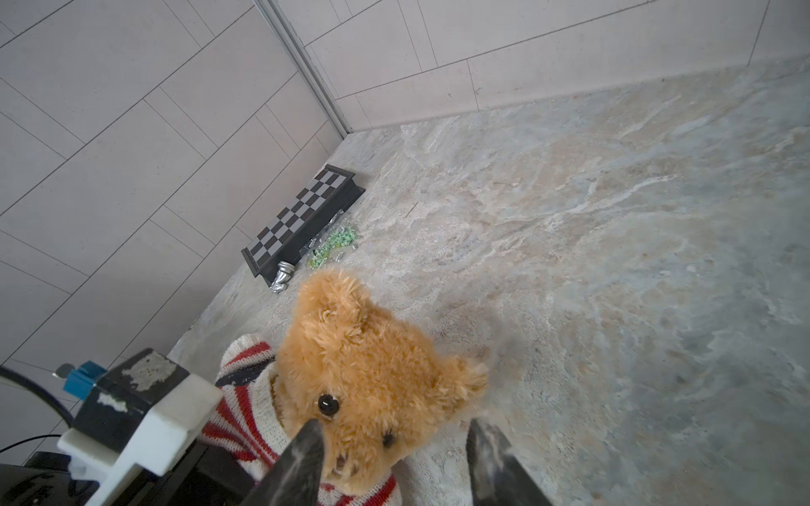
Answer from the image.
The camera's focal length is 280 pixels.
1. Does shifting the gripper rightward move it toward the striped red-and-white knit sweater located at [243, 427]?
no
2. Is the teddy bear to the right of the tool center point of the end effector?
no
3. Would a 10cm advance along the gripper axis move the fingertips beyond the level of the teddy bear?
yes
